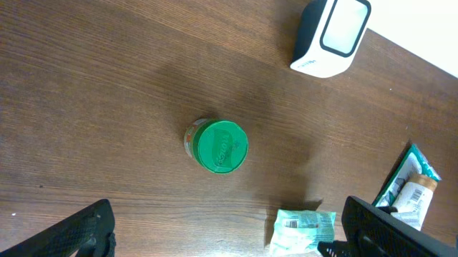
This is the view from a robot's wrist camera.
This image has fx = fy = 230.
1. How distant is the green-lidded jar from the gripper fingertips?
The green-lidded jar is 7.2 in away.
